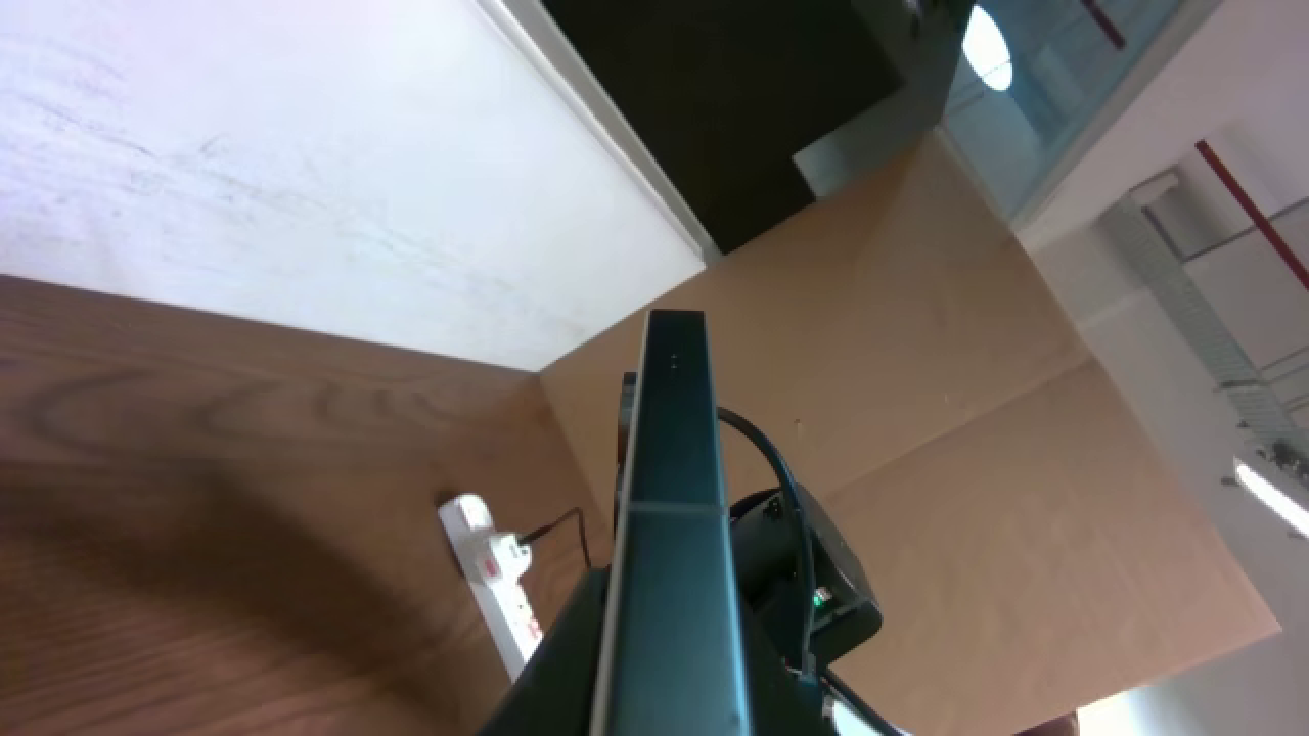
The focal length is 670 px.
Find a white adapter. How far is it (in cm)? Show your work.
Position in the image: (493, 555)
Edges: (472, 594), (526, 570)
Size in pixels = √((526 − 472)² + (594 − 570)²) = 59 px
Actual size ≈ 6.2 cm
Distance from the camera = focal length × actual size ÷ size in pixels = 670 × 6.2 ÷ 59 = 70.4 cm
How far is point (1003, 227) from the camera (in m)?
0.935
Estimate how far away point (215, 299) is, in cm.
56.2
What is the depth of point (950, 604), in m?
0.923
